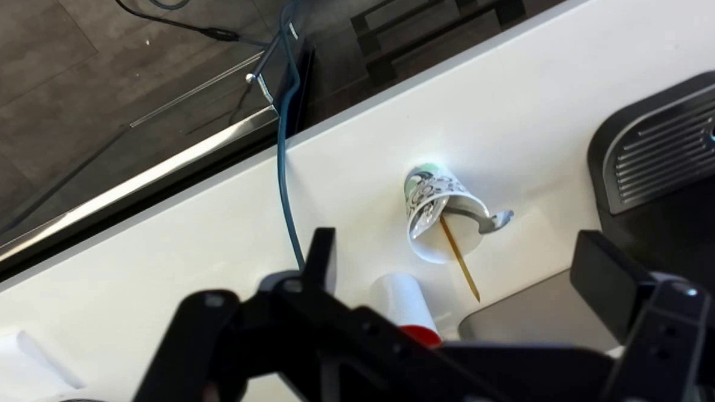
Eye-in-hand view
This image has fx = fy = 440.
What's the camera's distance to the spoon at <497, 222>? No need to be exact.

43 cm

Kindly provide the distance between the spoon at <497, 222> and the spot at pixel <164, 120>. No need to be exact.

83 cm

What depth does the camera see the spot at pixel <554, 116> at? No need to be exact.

50 cm

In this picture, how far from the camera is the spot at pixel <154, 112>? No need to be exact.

120 cm

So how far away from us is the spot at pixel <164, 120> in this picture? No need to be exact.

100 cm

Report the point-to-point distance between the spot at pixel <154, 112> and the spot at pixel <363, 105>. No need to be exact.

90 cm

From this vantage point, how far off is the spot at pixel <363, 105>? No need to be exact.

50 cm

